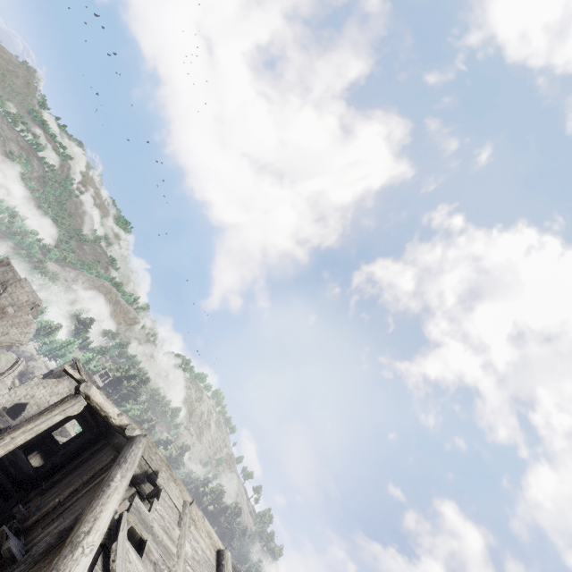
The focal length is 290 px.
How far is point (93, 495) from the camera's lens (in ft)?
22.5

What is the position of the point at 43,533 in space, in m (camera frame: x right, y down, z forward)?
(-5.39, 5.49, 6.35)

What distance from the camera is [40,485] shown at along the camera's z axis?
32.1 feet

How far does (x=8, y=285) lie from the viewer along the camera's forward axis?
3095cm

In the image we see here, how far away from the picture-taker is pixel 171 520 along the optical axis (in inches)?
308

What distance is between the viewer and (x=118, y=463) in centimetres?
748

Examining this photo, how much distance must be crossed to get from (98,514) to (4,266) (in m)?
37.8

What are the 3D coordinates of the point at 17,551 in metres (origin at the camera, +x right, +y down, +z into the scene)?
(-5.26, 5.21, 5.61)

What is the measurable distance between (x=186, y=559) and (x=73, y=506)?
3147 mm

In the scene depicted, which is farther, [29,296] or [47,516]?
[29,296]

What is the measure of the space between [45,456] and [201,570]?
30.8 ft

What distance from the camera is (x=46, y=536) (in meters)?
6.09

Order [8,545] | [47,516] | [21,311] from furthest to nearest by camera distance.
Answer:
1. [21,311]
2. [47,516]
3. [8,545]

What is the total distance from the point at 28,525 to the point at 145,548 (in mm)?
3142

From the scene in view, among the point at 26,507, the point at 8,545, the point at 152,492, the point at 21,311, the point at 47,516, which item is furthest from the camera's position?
the point at 21,311

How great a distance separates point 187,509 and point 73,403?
4.67 meters

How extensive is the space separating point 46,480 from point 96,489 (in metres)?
5.75

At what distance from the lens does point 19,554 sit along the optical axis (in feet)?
18.4

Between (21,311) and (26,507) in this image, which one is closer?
(26,507)

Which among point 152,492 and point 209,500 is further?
point 209,500

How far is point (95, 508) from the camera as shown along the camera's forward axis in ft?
19.1

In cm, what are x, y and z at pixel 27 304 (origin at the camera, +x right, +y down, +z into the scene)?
(-2847, 202, 3147)

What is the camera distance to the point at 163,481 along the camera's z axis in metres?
8.59
